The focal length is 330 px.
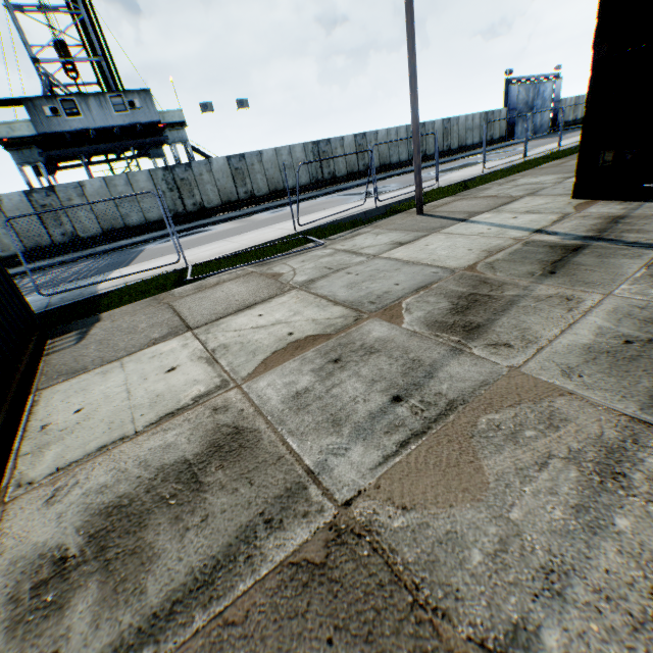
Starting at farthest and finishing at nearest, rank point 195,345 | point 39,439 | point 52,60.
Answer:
point 52,60, point 195,345, point 39,439

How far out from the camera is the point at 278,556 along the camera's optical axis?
75.6 inches

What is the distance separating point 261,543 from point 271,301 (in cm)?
413

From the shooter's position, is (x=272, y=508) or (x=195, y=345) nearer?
(x=272, y=508)

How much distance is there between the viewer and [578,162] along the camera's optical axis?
7.88 meters

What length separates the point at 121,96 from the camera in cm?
2066

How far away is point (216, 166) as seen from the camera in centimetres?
2153

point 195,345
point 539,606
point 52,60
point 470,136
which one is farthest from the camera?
point 470,136

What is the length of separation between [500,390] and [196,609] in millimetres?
2608

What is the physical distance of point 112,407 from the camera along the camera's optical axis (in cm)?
365

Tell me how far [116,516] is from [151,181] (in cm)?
2207

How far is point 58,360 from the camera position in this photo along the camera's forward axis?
511cm

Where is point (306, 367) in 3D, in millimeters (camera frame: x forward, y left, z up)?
(3645, 222, -461)

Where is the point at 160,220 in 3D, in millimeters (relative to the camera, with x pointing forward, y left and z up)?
(20594, 10458, 6661)

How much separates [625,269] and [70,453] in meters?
6.78

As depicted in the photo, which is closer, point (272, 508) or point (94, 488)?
point (272, 508)

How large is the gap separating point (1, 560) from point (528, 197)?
11960mm

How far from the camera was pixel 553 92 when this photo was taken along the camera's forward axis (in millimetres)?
40125

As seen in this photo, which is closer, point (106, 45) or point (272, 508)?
point (272, 508)

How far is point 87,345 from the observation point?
5.46m

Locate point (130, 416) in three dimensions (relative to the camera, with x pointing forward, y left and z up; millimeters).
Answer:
(3434, 2066, -950)

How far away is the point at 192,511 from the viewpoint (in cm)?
229

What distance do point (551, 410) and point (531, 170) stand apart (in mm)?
15238
